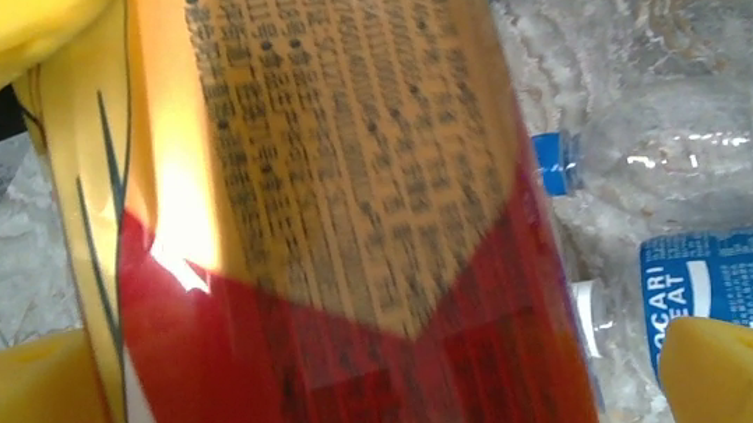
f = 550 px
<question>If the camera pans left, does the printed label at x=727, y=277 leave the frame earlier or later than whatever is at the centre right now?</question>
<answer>earlier</answer>
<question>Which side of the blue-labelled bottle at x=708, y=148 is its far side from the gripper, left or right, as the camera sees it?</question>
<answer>right</answer>
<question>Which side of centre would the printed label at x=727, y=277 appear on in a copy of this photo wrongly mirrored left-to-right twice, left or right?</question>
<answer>right</answer>
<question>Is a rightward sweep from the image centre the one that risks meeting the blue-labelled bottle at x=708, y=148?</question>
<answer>yes</answer>
